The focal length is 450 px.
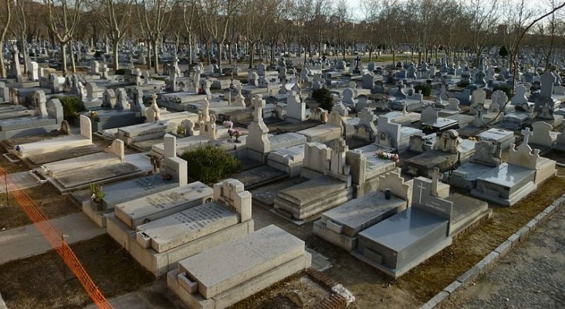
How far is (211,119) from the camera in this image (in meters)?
15.5

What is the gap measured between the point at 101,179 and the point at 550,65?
52725 mm

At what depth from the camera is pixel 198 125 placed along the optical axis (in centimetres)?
1659

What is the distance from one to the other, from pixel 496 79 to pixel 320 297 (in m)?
34.3

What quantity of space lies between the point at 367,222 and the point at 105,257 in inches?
198

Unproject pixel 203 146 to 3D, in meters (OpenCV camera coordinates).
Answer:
(-2.43, -0.25, 13.71)

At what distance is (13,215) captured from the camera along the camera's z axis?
996 cm

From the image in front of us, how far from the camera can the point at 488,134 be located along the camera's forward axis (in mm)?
16797

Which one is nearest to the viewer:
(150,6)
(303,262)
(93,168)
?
(303,262)

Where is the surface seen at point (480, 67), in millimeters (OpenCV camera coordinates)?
(17566, -7704, 39688)

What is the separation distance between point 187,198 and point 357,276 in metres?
4.04

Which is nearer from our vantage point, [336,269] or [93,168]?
[336,269]

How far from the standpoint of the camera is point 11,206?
10.4 metres

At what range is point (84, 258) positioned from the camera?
8211 mm

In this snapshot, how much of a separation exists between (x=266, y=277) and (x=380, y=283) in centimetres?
203

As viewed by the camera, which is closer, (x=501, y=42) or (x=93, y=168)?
(x=93, y=168)

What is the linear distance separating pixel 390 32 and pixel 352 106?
32870mm

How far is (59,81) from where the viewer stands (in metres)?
25.5

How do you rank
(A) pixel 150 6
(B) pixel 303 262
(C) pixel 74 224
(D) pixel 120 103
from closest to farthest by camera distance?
(B) pixel 303 262
(C) pixel 74 224
(D) pixel 120 103
(A) pixel 150 6

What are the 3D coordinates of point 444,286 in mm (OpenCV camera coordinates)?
(2731, 2236, 7555)

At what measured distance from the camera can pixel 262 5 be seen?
51.8 meters

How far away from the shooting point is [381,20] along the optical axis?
5956 centimetres

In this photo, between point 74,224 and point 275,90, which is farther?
point 275,90
